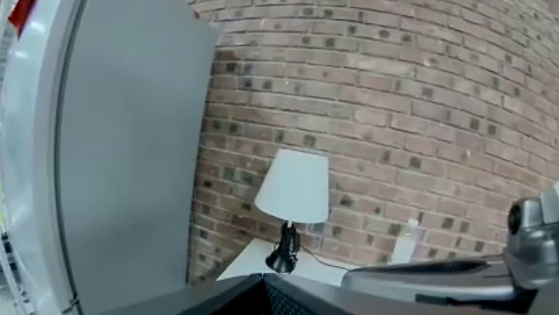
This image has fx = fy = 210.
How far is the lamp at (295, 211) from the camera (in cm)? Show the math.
Actual size ≈ 17.4 cm
Edges: (262, 211), (327, 211)
Size in the image = 327 - 262 = 65 px
Depth = focal length * actual size / size in the image = 210 * 17.4 / 65 = 56.2 cm
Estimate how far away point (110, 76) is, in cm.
36.0
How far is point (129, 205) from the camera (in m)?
0.493
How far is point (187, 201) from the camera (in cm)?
75.4
